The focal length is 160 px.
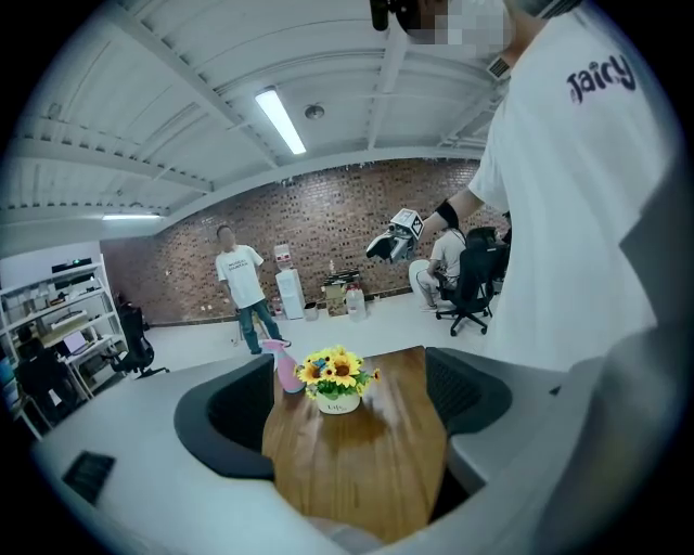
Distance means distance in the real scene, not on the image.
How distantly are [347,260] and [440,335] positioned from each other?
188.0 centimetres

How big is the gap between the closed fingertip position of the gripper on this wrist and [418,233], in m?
0.454

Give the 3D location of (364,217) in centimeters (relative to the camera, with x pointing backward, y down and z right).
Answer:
(-274.4, -99.1, 27.4)

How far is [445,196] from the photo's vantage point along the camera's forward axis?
267.7cm

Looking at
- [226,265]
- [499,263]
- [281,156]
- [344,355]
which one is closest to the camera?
[344,355]

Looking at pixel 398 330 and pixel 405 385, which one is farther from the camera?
pixel 398 330

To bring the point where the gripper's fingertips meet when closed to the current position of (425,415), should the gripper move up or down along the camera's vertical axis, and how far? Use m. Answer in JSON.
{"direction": "down", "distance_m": 0.302}

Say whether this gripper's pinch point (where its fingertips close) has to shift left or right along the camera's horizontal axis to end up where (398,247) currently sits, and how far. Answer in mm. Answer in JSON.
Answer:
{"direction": "right", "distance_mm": 133}

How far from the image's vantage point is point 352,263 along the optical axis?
2.900 meters

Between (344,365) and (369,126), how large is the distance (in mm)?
3043

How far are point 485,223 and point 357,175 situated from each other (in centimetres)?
278.4

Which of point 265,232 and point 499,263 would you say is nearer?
point 499,263

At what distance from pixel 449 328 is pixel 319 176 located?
119.59 inches

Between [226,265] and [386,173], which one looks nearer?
[226,265]

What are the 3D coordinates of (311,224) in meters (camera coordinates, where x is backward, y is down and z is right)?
(-2.746, -0.863, -0.646)

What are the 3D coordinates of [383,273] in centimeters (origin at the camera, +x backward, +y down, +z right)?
(-295.3, -1.5, 62.5)

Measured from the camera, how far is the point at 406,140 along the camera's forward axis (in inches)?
99.34

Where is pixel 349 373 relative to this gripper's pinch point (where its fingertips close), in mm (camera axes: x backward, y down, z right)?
(-249, 184, -6)

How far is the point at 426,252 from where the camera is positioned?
2.892 metres

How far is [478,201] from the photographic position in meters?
0.433

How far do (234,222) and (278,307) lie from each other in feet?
5.931

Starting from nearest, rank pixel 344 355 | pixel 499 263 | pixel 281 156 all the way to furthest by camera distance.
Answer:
1. pixel 344 355
2. pixel 499 263
3. pixel 281 156

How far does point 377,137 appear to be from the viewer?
2.395 m

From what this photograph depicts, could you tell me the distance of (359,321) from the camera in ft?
7.700

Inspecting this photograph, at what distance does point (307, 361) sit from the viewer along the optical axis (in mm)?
398

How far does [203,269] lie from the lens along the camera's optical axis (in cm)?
273.7

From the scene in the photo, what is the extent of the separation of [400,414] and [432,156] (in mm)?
3684
